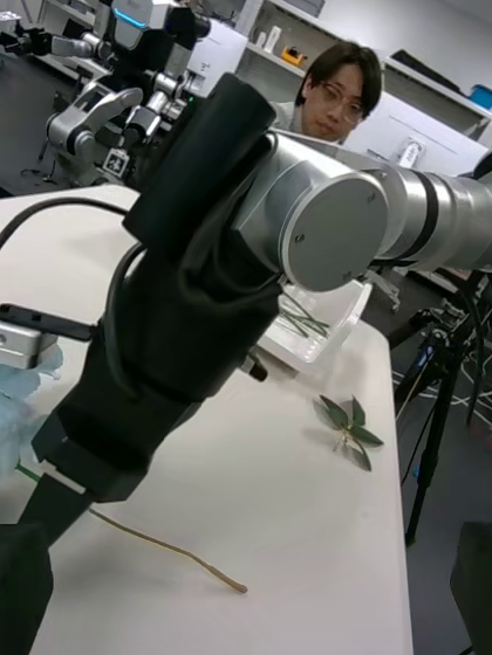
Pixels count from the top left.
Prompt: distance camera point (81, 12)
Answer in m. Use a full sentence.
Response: From the viewpoint of this photo, point (81, 12) is 5.651 m away.

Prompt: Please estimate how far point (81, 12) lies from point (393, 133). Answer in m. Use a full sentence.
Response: The distance from point (81, 12) to point (393, 133) is 5.192 m.

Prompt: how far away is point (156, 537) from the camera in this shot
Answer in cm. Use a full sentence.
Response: Along the camera's viewing axis, point (156, 537) is 37.6 cm out.

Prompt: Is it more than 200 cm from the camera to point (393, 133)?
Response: Yes

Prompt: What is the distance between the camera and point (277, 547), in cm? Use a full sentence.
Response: Point (277, 547) appears at a camera distance of 42.2 cm.

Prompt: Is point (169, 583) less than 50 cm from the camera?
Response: Yes

